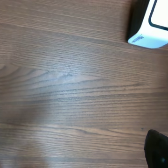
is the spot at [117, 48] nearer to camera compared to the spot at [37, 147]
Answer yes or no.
no

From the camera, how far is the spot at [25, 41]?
approx. 32.0 centimeters

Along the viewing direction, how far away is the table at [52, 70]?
approx. 33.8 centimeters

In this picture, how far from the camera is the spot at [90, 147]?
approx. 36.4 centimeters

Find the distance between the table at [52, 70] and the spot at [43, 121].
approx. 11.7 centimeters

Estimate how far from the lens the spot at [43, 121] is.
approx. 32.9 centimeters

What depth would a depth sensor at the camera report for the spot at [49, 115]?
approx. 33.4 centimeters

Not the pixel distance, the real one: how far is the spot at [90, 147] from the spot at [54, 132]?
approx. 9.6 centimeters

